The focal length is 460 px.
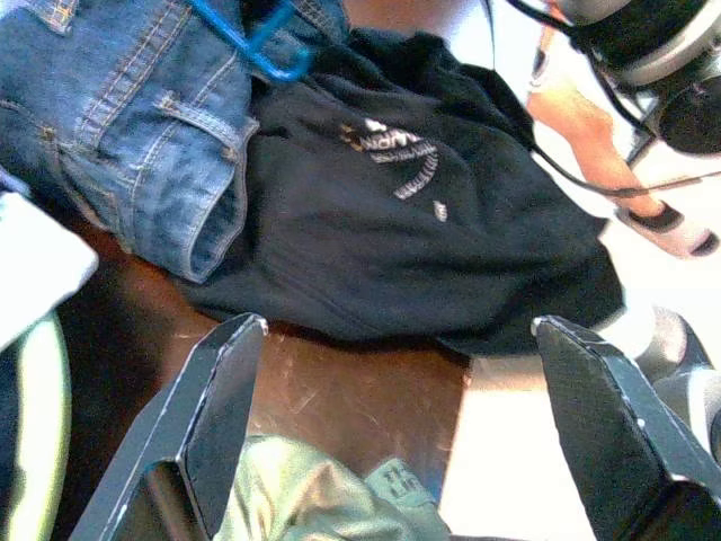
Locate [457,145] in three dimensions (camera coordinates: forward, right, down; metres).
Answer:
(0.275, 0.056, -0.073)

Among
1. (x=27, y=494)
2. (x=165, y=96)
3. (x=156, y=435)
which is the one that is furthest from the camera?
(x=165, y=96)

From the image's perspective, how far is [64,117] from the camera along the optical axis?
0.667 feet

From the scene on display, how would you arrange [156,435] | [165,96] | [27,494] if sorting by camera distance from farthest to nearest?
[165,96] → [27,494] → [156,435]

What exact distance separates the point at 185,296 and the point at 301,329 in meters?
0.065

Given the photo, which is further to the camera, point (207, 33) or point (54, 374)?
point (207, 33)

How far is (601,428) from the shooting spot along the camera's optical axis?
0.080 meters

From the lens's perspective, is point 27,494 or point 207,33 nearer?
point 27,494

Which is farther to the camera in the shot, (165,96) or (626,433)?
(165,96)

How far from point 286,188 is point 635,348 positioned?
270 millimetres

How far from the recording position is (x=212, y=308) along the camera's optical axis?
246mm

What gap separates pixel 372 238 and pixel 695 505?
178 mm

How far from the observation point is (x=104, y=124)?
20.1 centimetres

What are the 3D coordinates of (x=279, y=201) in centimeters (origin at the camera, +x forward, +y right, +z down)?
(24.1, -4.4, -3.6)

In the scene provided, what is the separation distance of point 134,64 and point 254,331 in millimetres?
157

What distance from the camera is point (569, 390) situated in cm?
9.4

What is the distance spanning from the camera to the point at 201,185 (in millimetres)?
215

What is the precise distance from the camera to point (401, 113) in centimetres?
28.2

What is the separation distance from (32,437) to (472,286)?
18.0 centimetres

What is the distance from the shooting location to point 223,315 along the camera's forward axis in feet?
0.805

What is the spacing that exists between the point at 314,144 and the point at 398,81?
0.092 meters

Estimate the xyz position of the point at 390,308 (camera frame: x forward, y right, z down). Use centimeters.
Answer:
(22.7, 1.3, 1.9)

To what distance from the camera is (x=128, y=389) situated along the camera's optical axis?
0.224 metres
